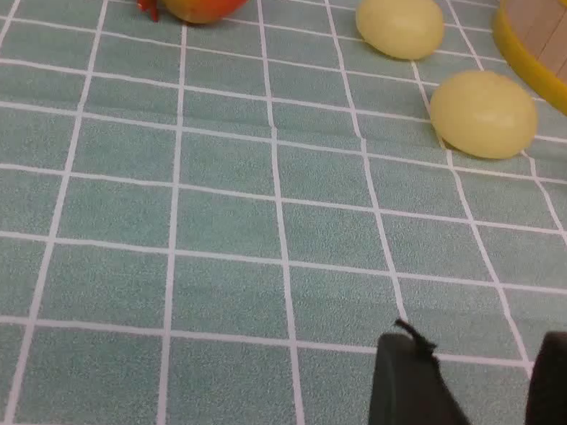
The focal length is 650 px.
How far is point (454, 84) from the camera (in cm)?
34.7
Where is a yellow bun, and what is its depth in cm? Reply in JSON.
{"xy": [400, 18], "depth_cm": 39.0}
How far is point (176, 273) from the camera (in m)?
0.260
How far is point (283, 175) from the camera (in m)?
0.315
